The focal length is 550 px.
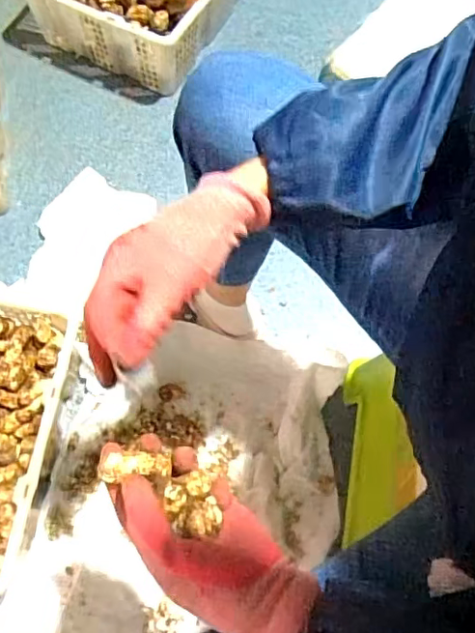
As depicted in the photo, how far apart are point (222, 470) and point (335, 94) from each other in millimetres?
588

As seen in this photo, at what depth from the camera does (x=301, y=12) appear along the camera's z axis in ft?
3.644

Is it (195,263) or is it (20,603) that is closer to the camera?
(195,263)

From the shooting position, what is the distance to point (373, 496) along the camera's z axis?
0.703 m

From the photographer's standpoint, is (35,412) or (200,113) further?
(35,412)

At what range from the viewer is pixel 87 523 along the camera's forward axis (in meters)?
0.776

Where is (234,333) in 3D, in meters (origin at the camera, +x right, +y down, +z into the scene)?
(-0.005, 0.025, 0.826)

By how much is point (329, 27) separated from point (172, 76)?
0.364 metres

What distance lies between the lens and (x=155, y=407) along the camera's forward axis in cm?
83.0

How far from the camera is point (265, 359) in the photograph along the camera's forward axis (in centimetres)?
84.2

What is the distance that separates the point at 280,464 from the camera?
2.661 ft

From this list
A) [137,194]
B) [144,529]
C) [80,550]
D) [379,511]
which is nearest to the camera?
[144,529]

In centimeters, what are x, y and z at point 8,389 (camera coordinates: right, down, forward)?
(-30.0, 9.5, 71.4)

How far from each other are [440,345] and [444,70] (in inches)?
8.04

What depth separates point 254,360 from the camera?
84.4 cm

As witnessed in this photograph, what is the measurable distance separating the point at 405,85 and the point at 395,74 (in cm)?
1.2

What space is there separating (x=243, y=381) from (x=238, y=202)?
0.527 metres

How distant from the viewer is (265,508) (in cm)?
78.9

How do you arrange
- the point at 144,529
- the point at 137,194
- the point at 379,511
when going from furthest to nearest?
the point at 137,194 → the point at 379,511 → the point at 144,529

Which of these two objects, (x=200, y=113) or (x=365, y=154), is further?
(x=200, y=113)

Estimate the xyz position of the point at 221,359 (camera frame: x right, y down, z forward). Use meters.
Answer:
(-0.025, 0.065, 0.840)

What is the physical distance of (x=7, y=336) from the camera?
0.749 meters

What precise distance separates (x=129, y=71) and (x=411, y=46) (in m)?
0.536
